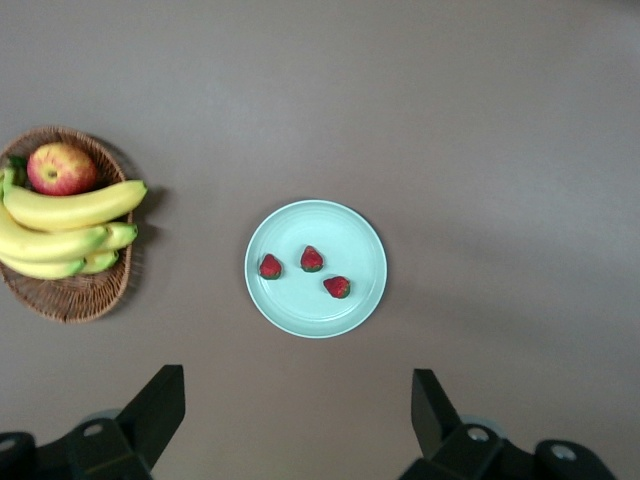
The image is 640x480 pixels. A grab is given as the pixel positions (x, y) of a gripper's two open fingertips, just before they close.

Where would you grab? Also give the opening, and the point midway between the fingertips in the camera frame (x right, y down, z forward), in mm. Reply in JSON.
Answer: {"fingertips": [[296, 258], [330, 259]], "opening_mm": 50, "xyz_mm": [-14, 21, 557]}

